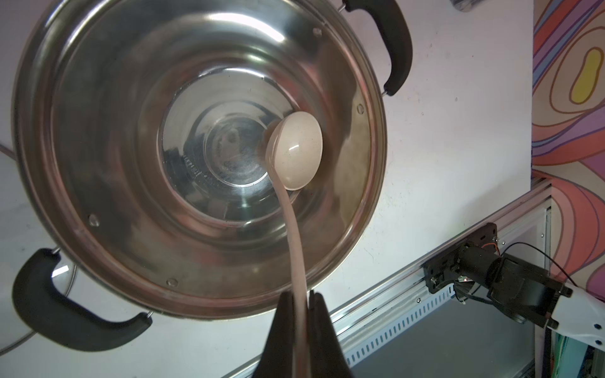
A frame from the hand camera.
(1) Tell me the distance from the viewpoint to the spot at (521, 169). I need it in cm. Number only.
Solution: 47
(2) Let me know whether the spot at (251, 240) is farther from the camera than 12 cm. (yes/no)
Solution: yes
(3) If I'm looking through this camera, how far away is the spot at (67, 70) (cm)? Number only.
Solution: 14
(4) What's the camera depth reading for the spot at (251, 261) (cm)? Number only.
Solution: 24
(5) Tell me the distance from the viewpoint to the spot at (372, 331). I need it in cm. Number only.
Solution: 41
(6) What's the range from the camera to the spot at (246, 238) (cm)? Number only.
Solution: 27
